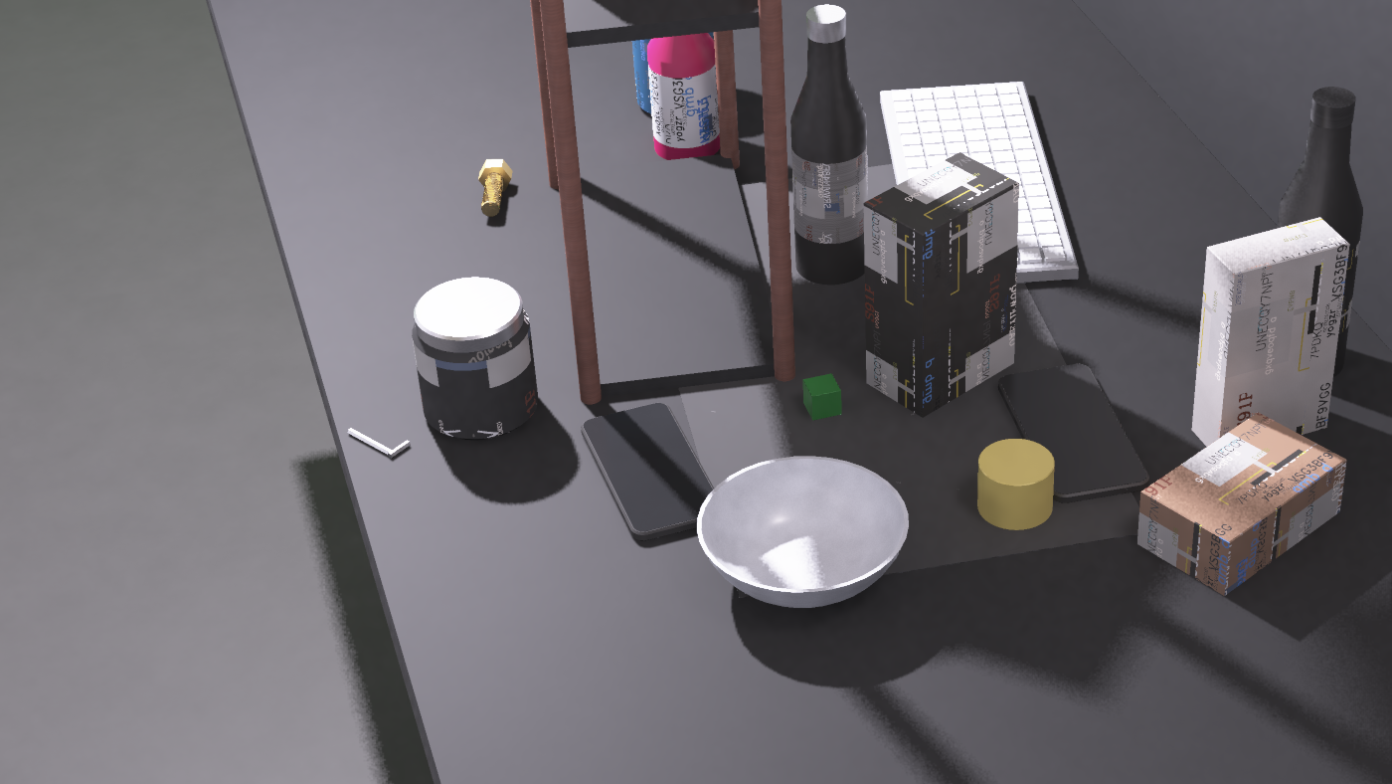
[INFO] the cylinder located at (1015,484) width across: 0.05m
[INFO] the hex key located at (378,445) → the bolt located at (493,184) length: 0.35m
